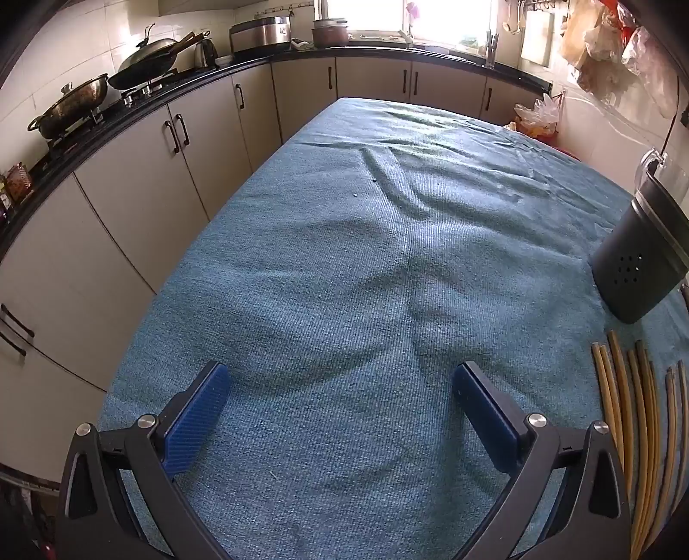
<question>What is the true 3D distance from the surface at [404, 152] to the surface at [194, 189], in cm? Answer in JSON.</question>
<answer>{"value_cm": 90.8}</answer>
<question>Distance from the surface at [421, 304] to the surface at [323, 381], in cm? Answer in JSON.</question>
<answer>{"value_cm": 6.4}</answer>
<question>Is the surface at [404, 152] at a shallower depth than the surface at [377, 462]? Answer in JSON.</question>
<answer>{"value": false}</answer>
<question>Nearer to camera: the surface at [323, 381], or the surface at [421, 304]? Answer in JSON.</question>
<answer>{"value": "surface at [323, 381]"}</answer>
<question>Taking depth into account, what's the distance between the surface at [377, 462] and the surface at [531, 202], in cm? Answer in JSON.</question>
<answer>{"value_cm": 25.3}</answer>
<question>Given the surface at [194, 189] and the surface at [271, 273], return the one farther from the camera. Answer in JSON.</question>
<answer>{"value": "surface at [194, 189]"}</answer>
<question>What's the z-distance of the surface at [531, 202] from the camera, in cm? Answer in JSON.</question>
<answer>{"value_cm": 19.9}</answer>
